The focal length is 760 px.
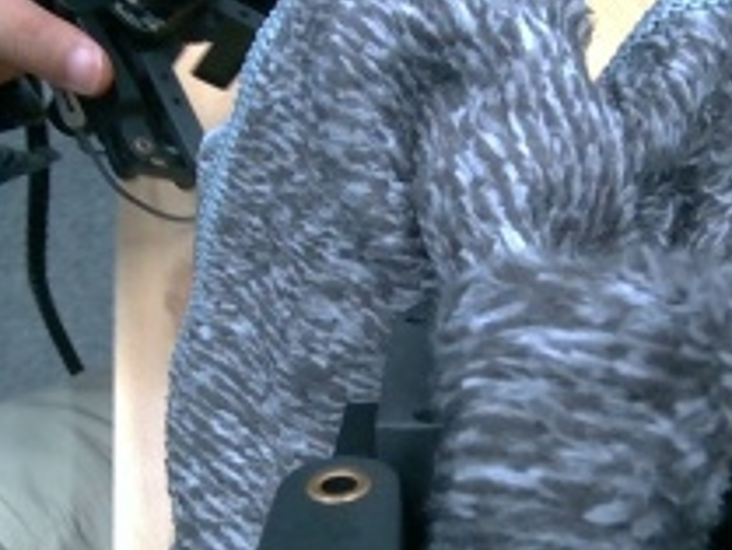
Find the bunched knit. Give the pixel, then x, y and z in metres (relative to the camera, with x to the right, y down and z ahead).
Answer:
(562, 201), at (0.025, -0.009, 0.093)

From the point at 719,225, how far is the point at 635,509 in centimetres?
4.7

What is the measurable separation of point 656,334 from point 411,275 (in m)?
0.048

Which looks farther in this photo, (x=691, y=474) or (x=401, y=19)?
(x=401, y=19)

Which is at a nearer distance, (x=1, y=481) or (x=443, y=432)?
(x=443, y=432)

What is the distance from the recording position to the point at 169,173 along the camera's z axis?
29.9 centimetres

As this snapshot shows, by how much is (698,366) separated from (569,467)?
16 mm

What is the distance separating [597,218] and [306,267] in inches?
2.02

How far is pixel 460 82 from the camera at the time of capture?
104 millimetres

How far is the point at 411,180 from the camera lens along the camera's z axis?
4.33 inches

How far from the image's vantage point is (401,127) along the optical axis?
0.110 meters

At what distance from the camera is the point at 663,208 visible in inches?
4.17

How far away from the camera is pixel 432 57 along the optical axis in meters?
0.104

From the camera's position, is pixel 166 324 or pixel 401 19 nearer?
pixel 401 19

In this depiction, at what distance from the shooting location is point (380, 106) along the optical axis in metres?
0.110

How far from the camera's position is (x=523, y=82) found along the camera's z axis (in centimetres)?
9.9

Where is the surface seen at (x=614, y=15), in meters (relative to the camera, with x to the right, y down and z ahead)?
(0.158, -0.165, 0.473)

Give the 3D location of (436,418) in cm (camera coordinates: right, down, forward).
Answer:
(0.7, 1.5, 7.9)
